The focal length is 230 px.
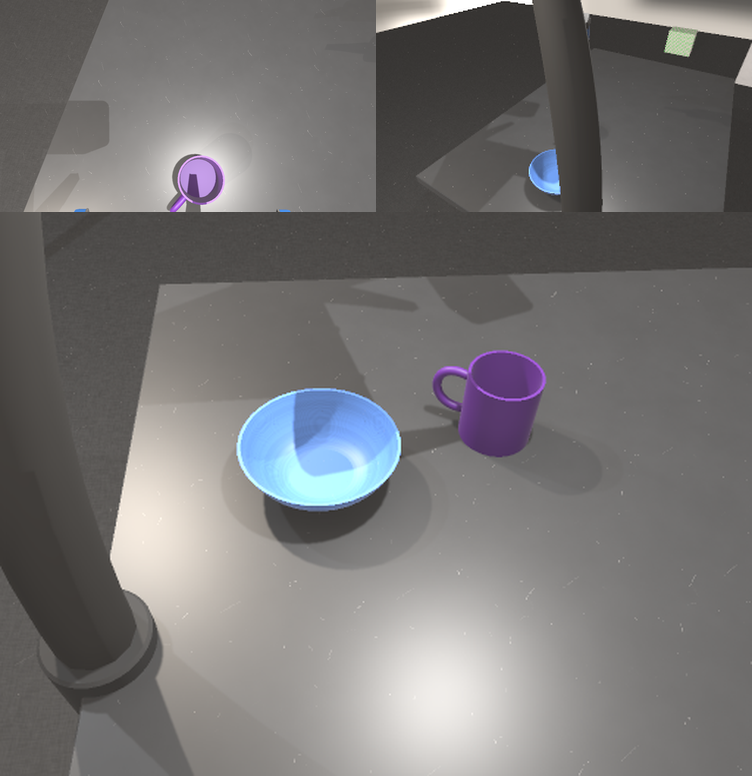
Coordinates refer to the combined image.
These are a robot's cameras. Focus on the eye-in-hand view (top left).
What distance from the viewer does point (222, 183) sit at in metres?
0.381

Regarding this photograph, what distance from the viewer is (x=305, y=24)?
0.556 metres

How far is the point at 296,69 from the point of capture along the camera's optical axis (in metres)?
0.524

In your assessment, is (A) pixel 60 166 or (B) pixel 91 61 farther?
(B) pixel 91 61

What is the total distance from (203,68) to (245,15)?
175 mm

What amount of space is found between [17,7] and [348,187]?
1904mm

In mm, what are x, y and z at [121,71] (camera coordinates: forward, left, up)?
(517, 148, 78)

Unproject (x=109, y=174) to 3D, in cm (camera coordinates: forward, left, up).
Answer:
(45.8, 15.4, -13.5)

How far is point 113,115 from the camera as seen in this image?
490mm

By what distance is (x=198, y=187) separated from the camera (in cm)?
45.0

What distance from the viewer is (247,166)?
465 mm

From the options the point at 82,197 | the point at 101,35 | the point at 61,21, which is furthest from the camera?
the point at 61,21

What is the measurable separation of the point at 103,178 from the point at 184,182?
0.157 meters

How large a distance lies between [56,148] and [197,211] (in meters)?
0.307

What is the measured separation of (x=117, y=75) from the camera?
514 mm

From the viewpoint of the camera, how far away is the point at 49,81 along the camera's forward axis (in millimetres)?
1347

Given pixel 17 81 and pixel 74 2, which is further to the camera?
pixel 74 2
